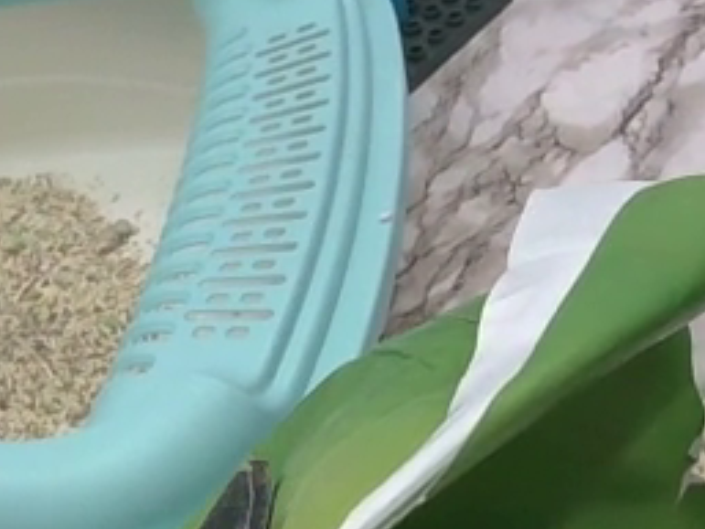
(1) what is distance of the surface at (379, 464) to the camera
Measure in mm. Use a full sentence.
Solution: In this image, the depth of the surface at (379, 464) is roughly 106 mm.
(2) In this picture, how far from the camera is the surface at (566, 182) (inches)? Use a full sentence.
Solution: Along the camera's viewing axis, the surface at (566, 182) is 19.6 in out.
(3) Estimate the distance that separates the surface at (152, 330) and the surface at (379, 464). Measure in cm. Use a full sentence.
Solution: The actual distance between the surface at (152, 330) and the surface at (379, 464) is close to 25.2 cm.
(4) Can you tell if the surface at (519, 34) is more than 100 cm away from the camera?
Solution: no
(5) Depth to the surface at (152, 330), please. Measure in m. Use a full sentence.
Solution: The surface at (152, 330) lies at roughly 0.348 m from the camera.
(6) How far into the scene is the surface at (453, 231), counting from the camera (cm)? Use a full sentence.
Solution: From where the picture was taken, the surface at (453, 231) is about 49.3 cm away.
